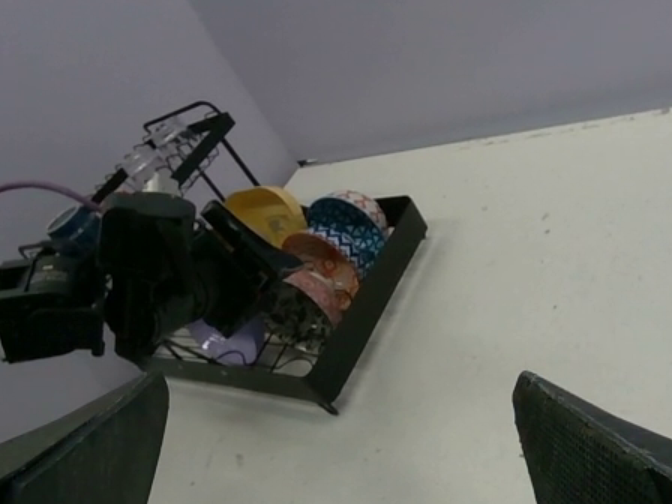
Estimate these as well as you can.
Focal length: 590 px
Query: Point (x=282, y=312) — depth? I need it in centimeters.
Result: I'd say 70 cm.
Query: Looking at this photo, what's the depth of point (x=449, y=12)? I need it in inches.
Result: About 32 in.
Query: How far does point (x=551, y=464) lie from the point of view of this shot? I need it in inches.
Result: Estimated at 5 in.
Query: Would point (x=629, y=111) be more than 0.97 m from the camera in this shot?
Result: No.
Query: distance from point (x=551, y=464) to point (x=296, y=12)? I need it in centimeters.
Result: roughly 92 cm
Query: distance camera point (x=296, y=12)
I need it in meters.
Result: Its depth is about 0.93 m.
